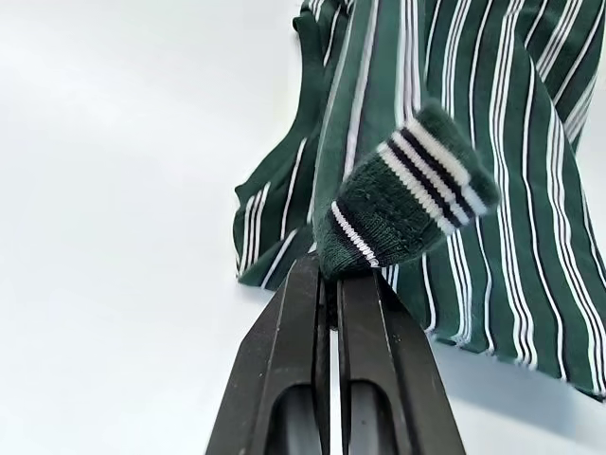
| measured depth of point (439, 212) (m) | 0.068 |
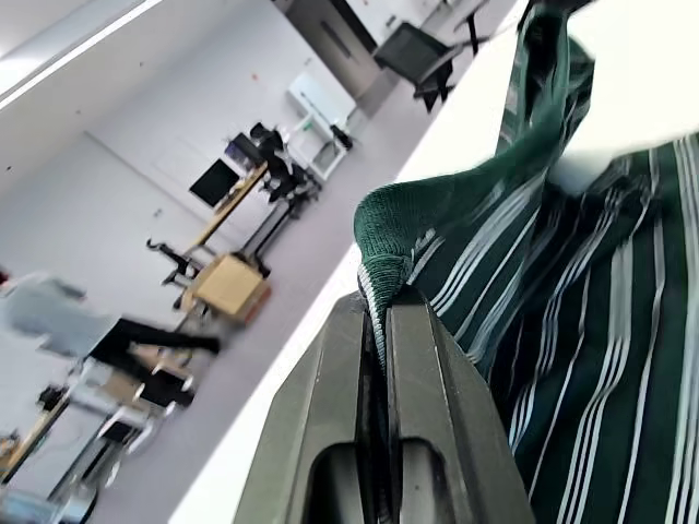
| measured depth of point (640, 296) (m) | 0.197 |
